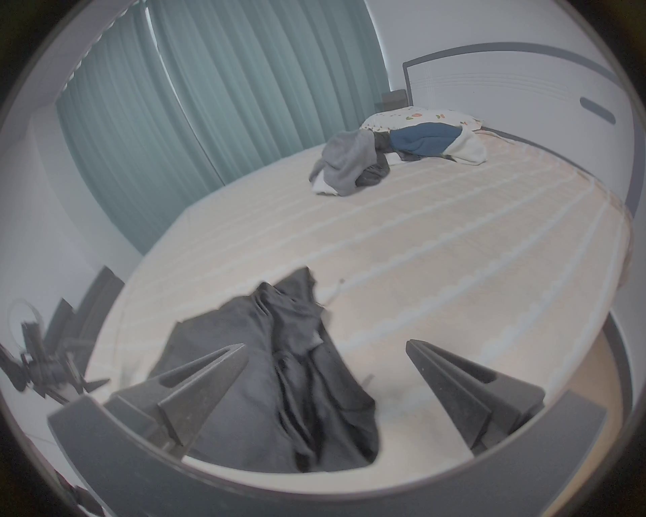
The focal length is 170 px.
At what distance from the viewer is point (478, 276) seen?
0.170 m

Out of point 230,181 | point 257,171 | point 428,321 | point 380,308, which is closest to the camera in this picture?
point 428,321

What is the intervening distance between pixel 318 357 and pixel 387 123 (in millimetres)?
1104

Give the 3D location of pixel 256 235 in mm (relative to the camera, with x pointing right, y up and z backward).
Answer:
(-161, 56, -405)

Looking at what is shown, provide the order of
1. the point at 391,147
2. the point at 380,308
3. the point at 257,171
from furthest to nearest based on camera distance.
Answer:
the point at 257,171, the point at 391,147, the point at 380,308

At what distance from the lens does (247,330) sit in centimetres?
21.0

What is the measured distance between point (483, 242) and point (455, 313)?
0.429 ft

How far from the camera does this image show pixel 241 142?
1204 millimetres

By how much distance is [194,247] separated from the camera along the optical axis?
50.9 centimetres

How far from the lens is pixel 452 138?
34.7cm

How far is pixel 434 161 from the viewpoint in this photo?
1.371 feet

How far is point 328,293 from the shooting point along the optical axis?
0.755 feet

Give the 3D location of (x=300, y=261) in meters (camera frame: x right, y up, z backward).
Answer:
(-0.036, -0.003, -0.290)

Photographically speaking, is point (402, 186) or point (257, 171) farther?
point (257, 171)

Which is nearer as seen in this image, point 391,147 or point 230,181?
point 391,147

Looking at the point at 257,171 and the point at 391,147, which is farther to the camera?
the point at 257,171

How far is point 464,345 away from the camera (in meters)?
0.129

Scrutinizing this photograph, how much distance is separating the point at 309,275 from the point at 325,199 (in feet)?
0.802

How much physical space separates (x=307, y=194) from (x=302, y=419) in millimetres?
487

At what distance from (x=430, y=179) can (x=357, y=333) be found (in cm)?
38.6

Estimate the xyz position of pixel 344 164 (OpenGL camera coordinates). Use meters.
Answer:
(0.049, 0.216, -0.370)

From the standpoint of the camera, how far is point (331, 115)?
3.913 feet

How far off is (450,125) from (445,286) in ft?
1.604
